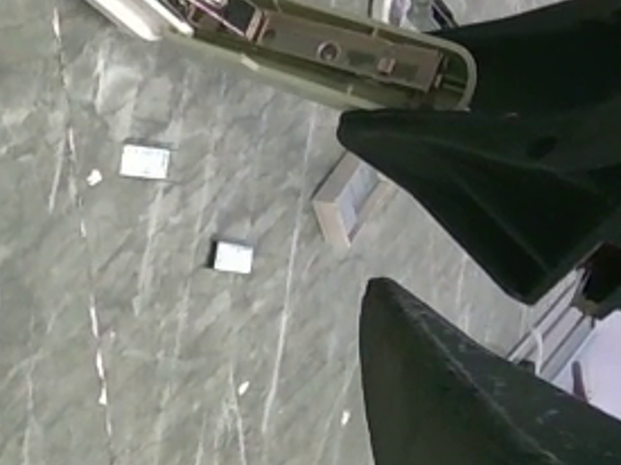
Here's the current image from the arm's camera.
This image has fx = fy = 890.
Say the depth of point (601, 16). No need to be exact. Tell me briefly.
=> About 25 cm.
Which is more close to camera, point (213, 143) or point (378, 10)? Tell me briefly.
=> point (213, 143)
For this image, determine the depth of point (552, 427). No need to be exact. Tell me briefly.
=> 9 cm, roughly.
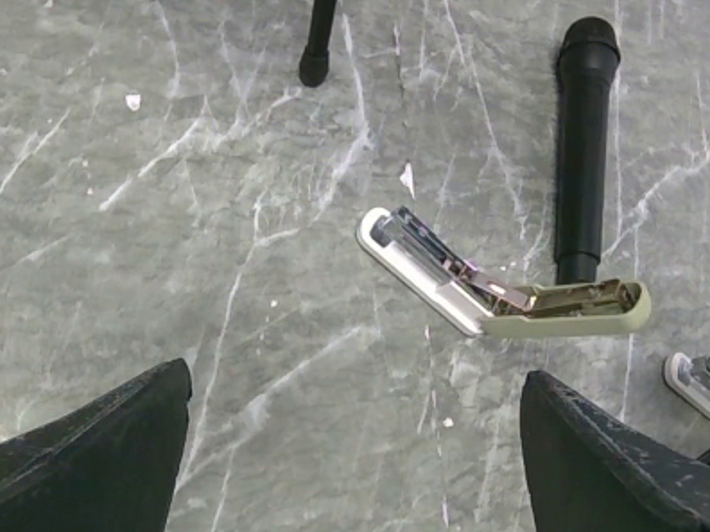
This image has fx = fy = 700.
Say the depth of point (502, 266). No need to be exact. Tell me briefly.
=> About 48 cm.
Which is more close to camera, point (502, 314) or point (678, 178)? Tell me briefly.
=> point (502, 314)
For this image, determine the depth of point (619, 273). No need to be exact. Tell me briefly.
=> 54 cm, roughly.
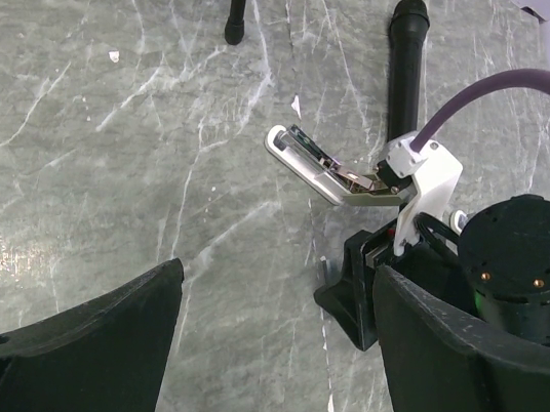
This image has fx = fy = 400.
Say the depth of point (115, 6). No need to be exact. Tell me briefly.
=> About 35 cm.
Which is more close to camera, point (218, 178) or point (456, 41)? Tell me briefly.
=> point (218, 178)
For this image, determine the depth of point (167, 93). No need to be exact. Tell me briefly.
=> 36 cm, roughly.
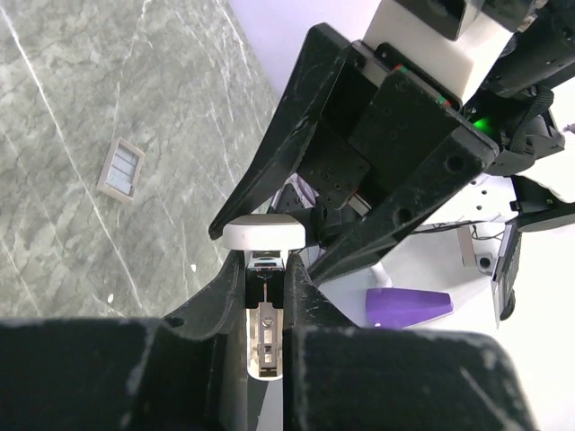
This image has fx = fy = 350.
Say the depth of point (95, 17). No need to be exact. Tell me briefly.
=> About 34 cm.
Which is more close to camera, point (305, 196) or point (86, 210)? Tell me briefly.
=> point (86, 210)
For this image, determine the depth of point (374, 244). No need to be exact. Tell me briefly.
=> 17 cm, roughly.
